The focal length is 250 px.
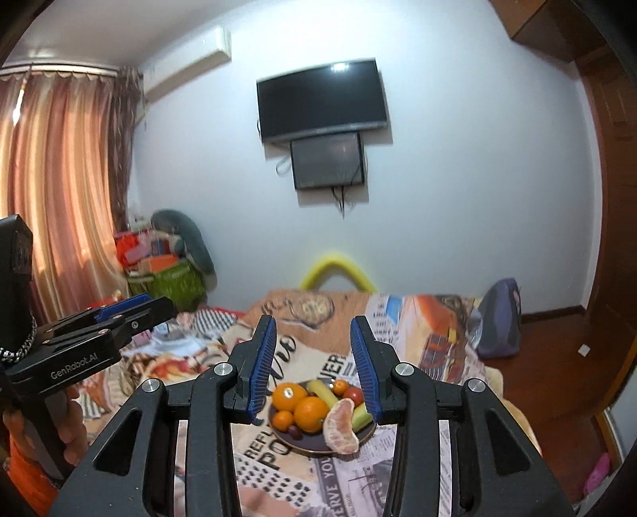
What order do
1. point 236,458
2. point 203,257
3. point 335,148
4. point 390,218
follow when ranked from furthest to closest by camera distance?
point 203,257 > point 390,218 > point 335,148 > point 236,458

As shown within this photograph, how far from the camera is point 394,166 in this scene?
1226 mm

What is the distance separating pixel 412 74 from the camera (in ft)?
3.33

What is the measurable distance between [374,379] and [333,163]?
129.5cm

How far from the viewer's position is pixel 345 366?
530mm

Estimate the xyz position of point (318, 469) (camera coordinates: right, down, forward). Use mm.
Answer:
(10, 311, 274)

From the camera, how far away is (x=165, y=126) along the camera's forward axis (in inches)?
58.59

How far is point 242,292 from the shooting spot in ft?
5.64

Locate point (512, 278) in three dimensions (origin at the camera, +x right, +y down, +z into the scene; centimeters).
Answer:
(116.6, 9.1, 108.1)

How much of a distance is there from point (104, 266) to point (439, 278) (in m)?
2.23

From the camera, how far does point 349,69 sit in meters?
1.04

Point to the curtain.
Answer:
(60, 175)

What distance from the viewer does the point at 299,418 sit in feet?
1.11

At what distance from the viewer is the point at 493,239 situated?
1177 millimetres

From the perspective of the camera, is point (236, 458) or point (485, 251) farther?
point (485, 251)

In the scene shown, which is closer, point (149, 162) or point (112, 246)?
point (112, 246)

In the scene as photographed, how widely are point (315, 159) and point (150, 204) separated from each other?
4.798ft

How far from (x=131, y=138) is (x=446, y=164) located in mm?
2415
